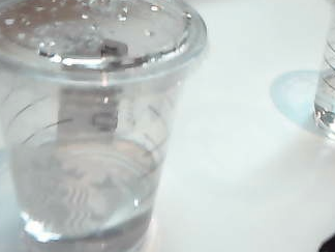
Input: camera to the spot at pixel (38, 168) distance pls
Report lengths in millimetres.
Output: 199 millimetres
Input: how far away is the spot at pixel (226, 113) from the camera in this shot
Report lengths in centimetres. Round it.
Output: 36 centimetres
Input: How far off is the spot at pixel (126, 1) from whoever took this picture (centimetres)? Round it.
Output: 21 centimetres
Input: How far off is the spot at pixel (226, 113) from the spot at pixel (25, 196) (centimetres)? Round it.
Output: 18 centimetres
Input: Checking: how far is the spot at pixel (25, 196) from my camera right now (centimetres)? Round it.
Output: 22 centimetres
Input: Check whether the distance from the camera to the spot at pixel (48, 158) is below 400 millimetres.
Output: yes
